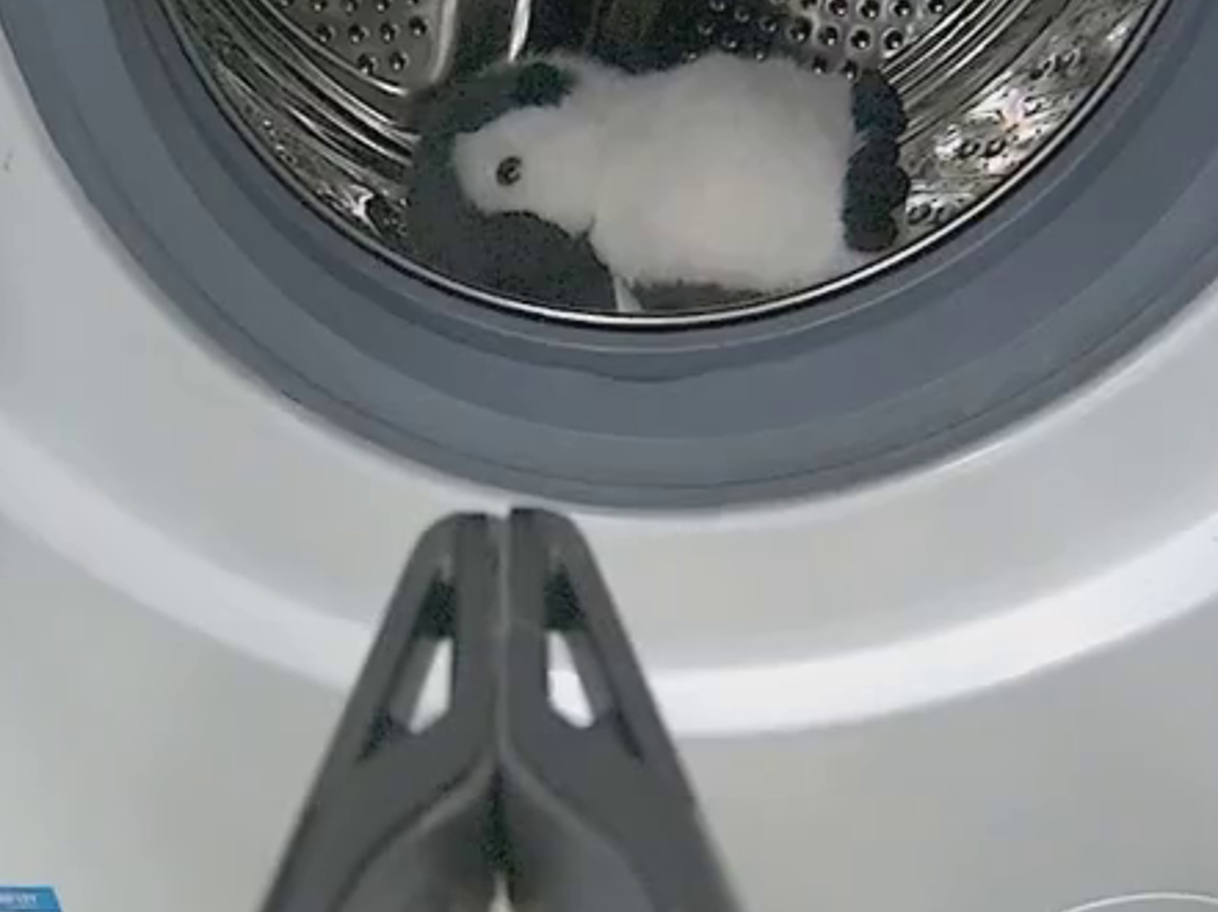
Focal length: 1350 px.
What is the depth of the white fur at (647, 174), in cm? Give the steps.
Physical span ≈ 16.3 cm
Edge pixels: (457, 174), (846, 174)
Span in the image = 846 - 457 = 389 px
Distance from the camera = focal length · physical span / span in the image = 1350 · 16.3 / 389 = 56.6 cm
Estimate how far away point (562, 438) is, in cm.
40.4
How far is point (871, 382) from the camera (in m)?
0.401
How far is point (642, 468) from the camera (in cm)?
40.9
